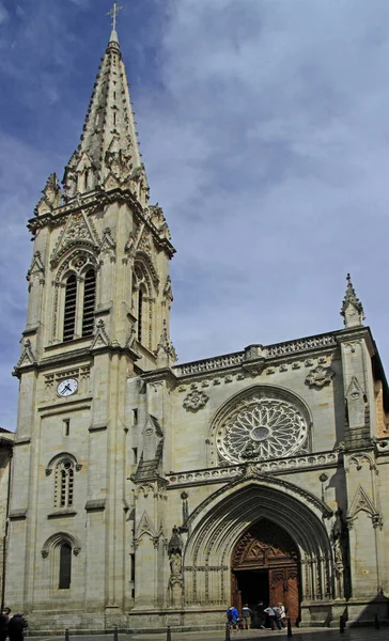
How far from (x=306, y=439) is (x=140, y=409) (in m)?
8.09

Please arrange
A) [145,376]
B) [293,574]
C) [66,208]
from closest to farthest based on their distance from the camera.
[293,574], [145,376], [66,208]

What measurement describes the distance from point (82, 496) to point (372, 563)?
13767 millimetres

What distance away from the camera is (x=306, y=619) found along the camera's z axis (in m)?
28.2

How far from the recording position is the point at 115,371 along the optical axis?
1419 inches

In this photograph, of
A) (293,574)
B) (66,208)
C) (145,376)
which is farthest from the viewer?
(66,208)

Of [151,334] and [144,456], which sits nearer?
[144,456]

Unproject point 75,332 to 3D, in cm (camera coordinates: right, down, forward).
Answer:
(-617, 64, 3862)

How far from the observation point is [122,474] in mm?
33875

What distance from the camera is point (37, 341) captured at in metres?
39.1

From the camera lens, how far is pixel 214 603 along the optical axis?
3075 centimetres

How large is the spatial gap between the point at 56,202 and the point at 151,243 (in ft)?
20.1

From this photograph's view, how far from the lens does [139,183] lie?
44281mm

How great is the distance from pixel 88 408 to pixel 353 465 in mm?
13543

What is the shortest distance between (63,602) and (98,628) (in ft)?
8.42

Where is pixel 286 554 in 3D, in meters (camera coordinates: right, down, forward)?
(3.75, 9.53, 30.31)

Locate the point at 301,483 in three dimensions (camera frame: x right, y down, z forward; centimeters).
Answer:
(429, 652, 2984)

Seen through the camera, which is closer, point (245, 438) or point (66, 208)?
point (245, 438)

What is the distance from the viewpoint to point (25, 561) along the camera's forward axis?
34000mm

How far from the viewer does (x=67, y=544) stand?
33.9m

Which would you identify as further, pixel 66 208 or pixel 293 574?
pixel 66 208

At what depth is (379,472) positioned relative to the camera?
2848 cm

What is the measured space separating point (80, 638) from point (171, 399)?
1123 cm
